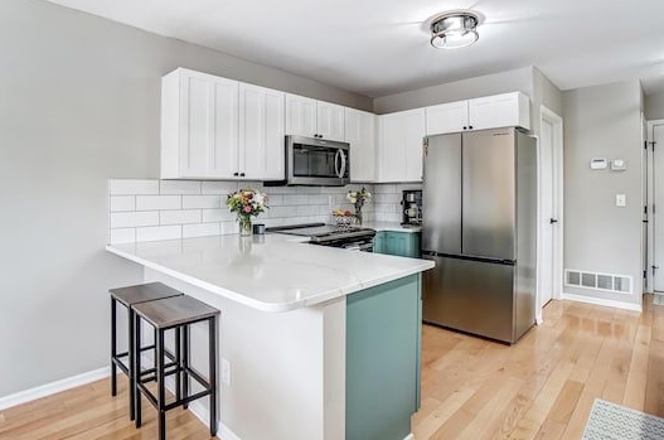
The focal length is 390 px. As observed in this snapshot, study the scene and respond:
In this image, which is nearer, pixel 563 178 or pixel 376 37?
pixel 376 37

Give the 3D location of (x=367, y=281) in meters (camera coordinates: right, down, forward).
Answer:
(0.15, 0.25, 1.58)

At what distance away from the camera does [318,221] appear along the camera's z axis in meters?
4.11

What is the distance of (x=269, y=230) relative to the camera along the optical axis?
3.62m

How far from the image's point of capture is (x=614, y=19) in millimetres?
2538

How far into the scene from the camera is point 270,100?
3223 millimetres

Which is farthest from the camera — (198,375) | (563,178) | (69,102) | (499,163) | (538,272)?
(563,178)

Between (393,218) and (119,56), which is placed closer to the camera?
(119,56)

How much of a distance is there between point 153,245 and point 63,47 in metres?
1.37

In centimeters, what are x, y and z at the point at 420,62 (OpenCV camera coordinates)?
(80, -142, 345)

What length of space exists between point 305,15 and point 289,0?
227 mm

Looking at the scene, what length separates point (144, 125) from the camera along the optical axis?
284 cm

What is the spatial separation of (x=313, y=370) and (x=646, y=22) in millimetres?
3162

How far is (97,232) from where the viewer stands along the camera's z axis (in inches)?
106

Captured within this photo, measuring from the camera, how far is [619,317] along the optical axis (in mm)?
3822

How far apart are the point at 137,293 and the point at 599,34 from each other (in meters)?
3.64

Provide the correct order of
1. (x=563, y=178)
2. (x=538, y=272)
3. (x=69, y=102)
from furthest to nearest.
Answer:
(x=563, y=178)
(x=538, y=272)
(x=69, y=102)

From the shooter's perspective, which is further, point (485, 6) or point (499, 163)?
point (499, 163)

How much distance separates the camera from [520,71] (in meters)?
3.55

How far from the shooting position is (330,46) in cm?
311

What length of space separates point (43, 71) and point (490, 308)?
3.62 meters

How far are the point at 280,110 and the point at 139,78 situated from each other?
3.47 ft

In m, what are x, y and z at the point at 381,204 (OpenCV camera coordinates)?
(0.61, -0.19, 4.71)
